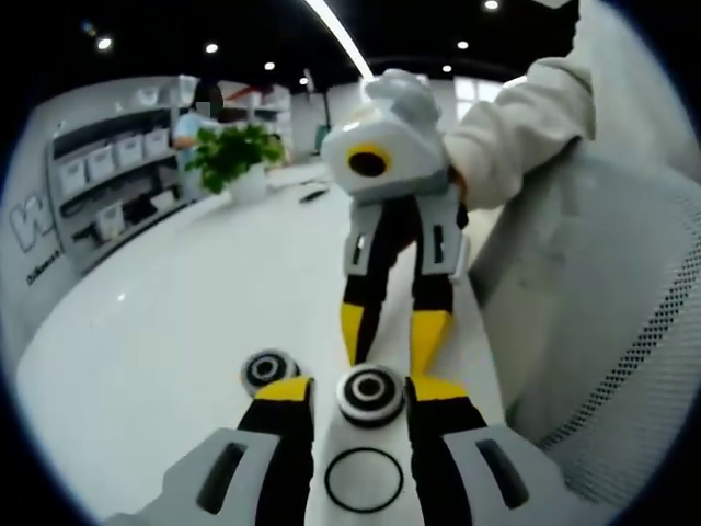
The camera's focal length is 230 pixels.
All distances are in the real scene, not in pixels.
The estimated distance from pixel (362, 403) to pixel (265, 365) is 7.3 centimetres.
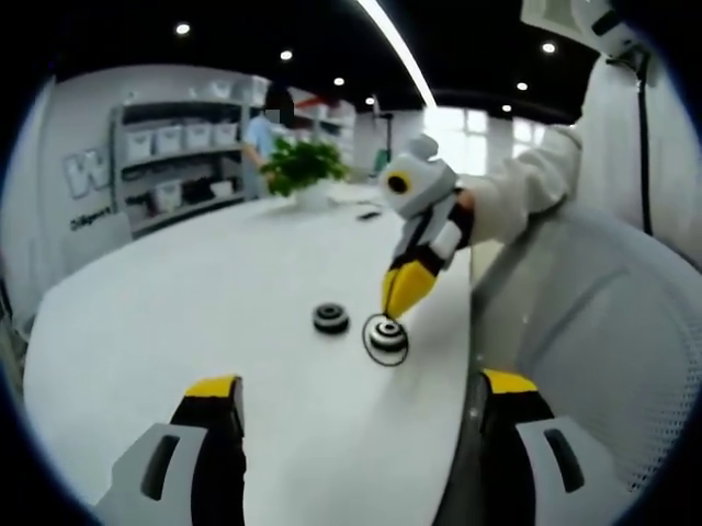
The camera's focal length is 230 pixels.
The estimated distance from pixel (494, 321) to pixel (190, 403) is 33.3 centimetres.
